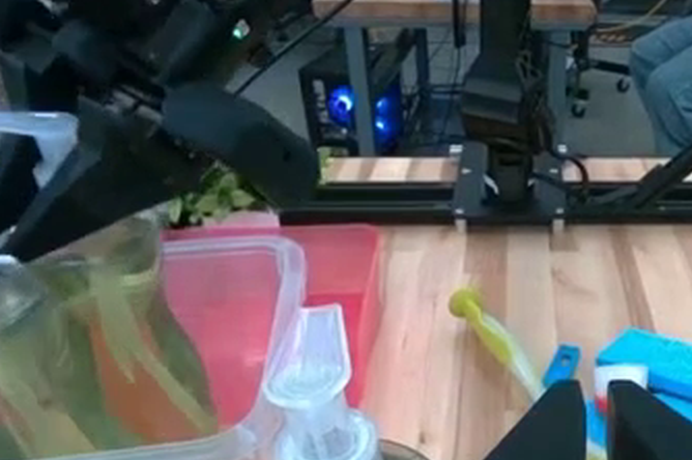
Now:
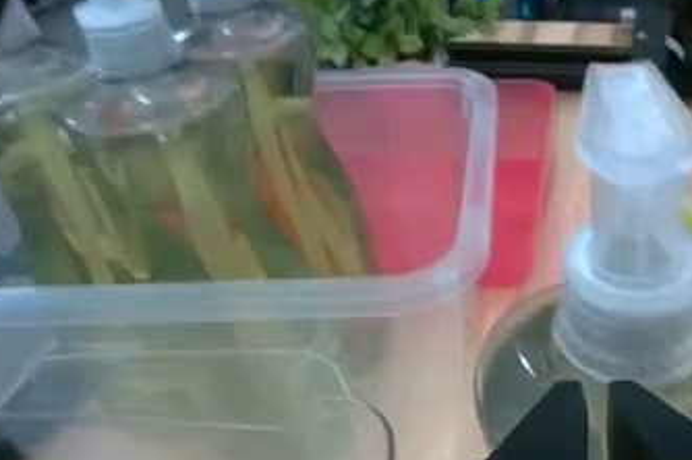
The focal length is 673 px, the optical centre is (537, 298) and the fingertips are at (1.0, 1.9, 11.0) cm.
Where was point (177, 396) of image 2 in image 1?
out of view
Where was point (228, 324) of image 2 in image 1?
out of view
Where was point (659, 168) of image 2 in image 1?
[325, 392]
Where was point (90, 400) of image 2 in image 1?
out of view
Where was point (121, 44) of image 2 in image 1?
out of view
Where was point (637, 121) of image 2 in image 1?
[317, 355]
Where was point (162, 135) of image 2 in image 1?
out of view
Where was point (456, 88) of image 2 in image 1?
[270, 253]
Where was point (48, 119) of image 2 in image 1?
out of view
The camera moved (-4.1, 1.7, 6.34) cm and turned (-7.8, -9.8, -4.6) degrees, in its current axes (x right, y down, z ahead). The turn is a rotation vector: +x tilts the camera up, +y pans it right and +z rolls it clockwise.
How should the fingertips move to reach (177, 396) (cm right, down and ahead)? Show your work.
In image 1: out of view, so can't triangulate
Depth by eye ≈ 27.0 cm
Right of the camera ≈ -14.6 cm
Down from the camera ≈ 4.0 cm
Offset = (right, down, depth) - fingertips = (-14.6, 4.0, 27.0) - (1.0, 1.9, 11.0) = (-15.6, 2.1, 16.0) cm
If I closed now, would that point be between the fingertips? no
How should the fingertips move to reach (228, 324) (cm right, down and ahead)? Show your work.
In image 1: out of view, so can't triangulate
Depth by eye ≈ 23.1 cm
Right of the camera = (x - centre x) × depth / focal length = (228 - 537) × 23.1 / 673 = -10.6 cm
Down from the camera = (y - centre y) × depth / focal length = (324 - 298) × 23.1 / 673 = 0.9 cm
Offset = (right, down, depth) - fingertips = (-10.6, 0.9, 23.1) - (1.0, 1.9, 11.0) = (-11.6, -1.0, 12.1) cm
If I closed now, would that point be between the fingertips? no
